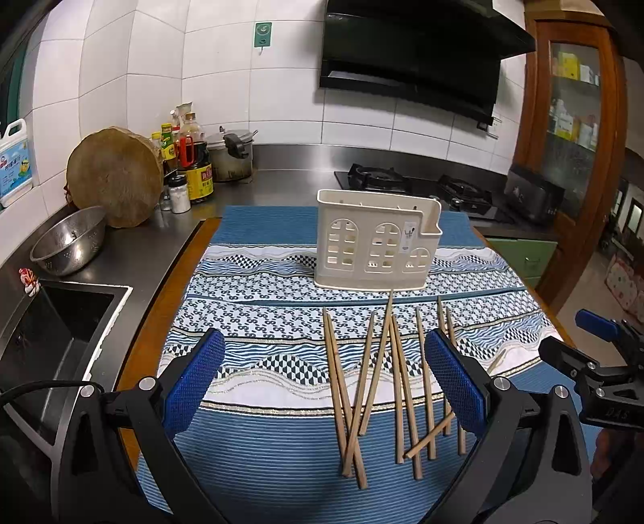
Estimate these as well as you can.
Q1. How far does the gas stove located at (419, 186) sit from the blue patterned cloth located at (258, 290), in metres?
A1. 0.911 metres

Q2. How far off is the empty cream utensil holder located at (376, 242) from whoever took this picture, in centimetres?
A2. 35.1 centimetres

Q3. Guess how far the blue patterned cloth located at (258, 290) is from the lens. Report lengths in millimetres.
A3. 369 millimetres

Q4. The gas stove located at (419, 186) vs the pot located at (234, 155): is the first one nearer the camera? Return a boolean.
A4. False

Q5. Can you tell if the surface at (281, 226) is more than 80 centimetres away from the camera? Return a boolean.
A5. False

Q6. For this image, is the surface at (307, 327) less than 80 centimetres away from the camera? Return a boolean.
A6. True

